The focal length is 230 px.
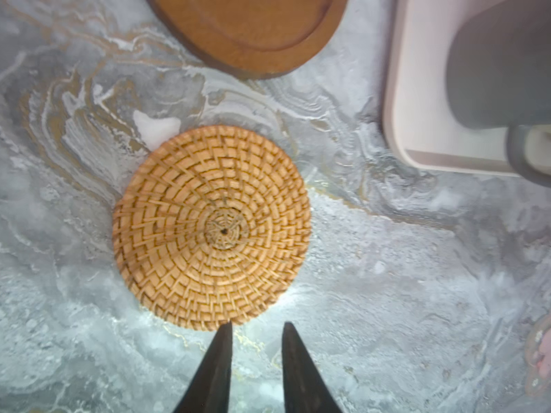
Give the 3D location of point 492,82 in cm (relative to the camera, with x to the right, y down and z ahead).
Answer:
(13.8, -7.4, 15.9)

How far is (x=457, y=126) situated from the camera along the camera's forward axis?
0.628 feet

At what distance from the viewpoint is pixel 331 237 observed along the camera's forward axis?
165 millimetres

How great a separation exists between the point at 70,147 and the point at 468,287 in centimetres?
33.0

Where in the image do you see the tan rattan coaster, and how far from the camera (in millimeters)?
[212,229], 125 millimeters

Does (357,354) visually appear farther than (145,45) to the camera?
Yes

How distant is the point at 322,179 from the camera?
153mm

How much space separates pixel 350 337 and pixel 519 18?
0.724ft

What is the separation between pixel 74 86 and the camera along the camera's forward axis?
92mm

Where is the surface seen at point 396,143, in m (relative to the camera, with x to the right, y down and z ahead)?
(0.075, -0.038, 0.152)

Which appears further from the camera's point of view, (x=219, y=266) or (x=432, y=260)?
(x=432, y=260)

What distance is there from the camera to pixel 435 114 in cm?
18.0

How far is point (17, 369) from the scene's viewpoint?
0.10 m

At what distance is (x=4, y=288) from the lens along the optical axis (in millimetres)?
94

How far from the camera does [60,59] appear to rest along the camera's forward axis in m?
0.09

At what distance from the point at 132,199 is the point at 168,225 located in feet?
0.07

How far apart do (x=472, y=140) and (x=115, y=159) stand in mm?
257

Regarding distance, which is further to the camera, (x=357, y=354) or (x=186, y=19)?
(x=357, y=354)
